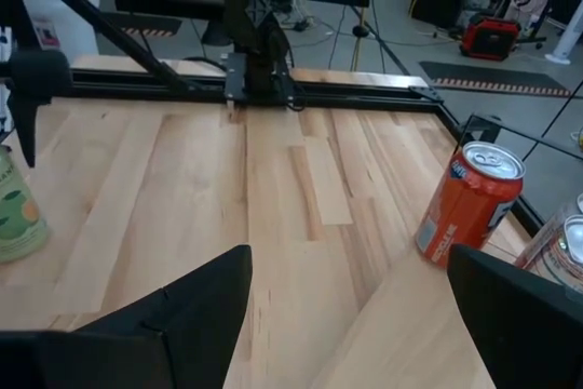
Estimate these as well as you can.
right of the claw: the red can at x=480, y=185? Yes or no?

Yes

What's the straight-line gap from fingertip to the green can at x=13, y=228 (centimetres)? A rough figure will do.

Roughly 38 centimetres

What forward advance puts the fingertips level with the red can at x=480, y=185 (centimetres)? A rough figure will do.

Roughly 18 centimetres

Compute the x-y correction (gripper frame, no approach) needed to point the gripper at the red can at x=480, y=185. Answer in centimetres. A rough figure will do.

Right by 12 centimetres, then down by 4 centimetres

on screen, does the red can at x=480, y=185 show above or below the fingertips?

Above

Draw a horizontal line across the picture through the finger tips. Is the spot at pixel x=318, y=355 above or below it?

Below

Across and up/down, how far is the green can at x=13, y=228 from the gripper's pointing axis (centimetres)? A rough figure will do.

Left by 31 centimetres, then down by 9 centimetres

